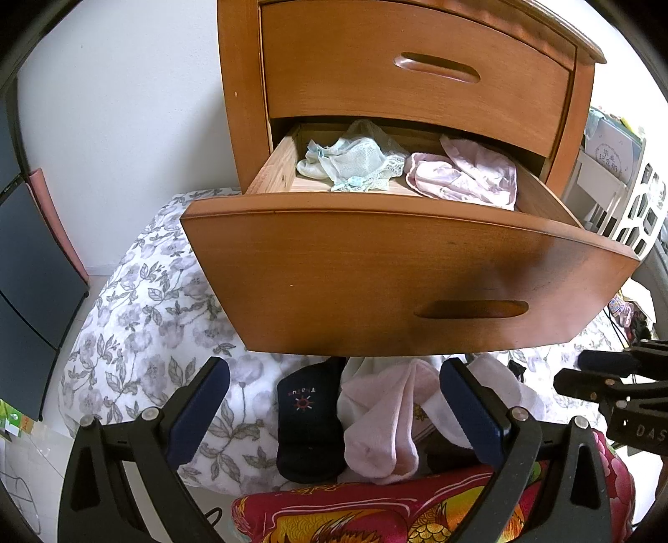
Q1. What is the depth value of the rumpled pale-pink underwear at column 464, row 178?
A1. Approximately 28.4 cm

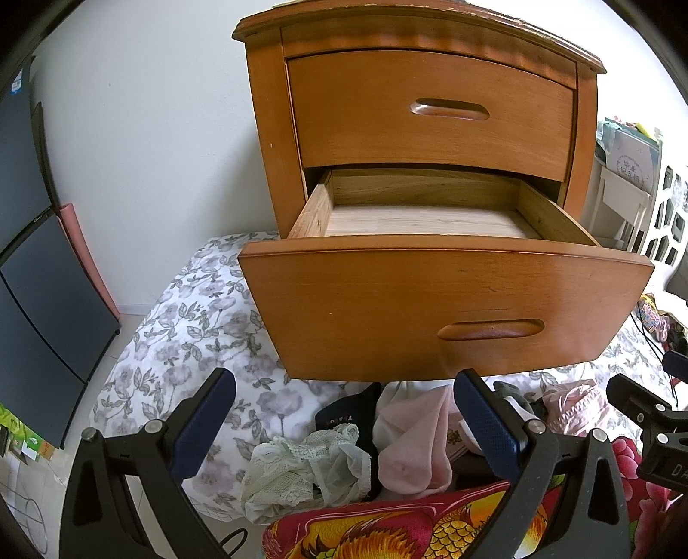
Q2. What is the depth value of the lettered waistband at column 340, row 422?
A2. Approximately 29.5 cm

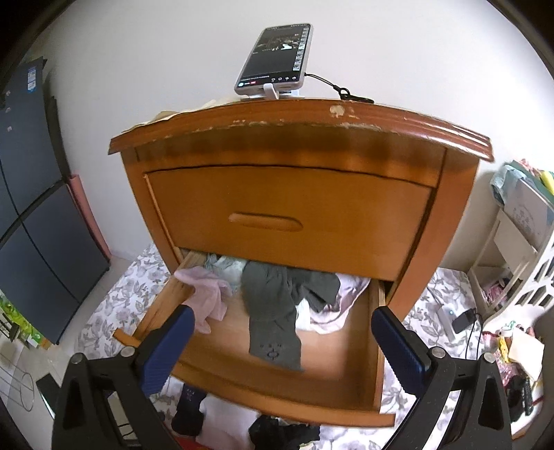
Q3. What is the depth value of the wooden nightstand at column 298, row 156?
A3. Approximately 20.1 cm

